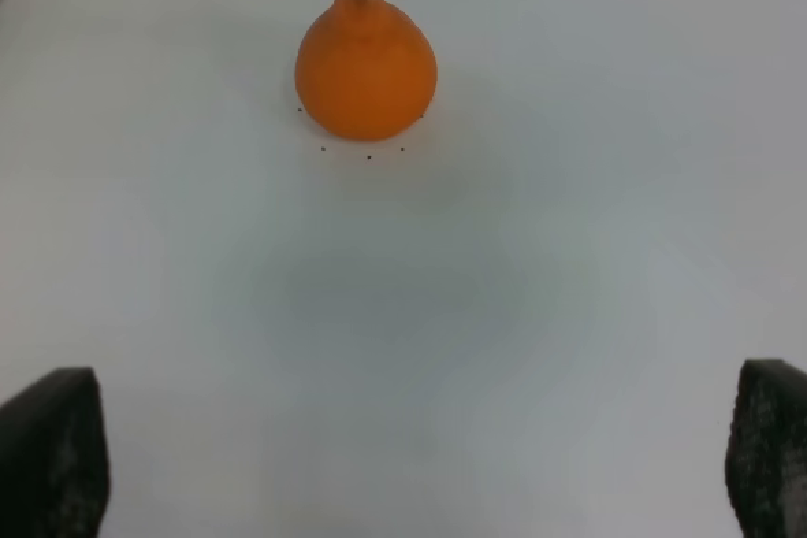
Locate the orange with one point. If something is missing from the image, reply "skip".
Answer: (365, 66)
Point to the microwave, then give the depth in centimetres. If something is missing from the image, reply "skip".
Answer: skip
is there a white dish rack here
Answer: Nope.
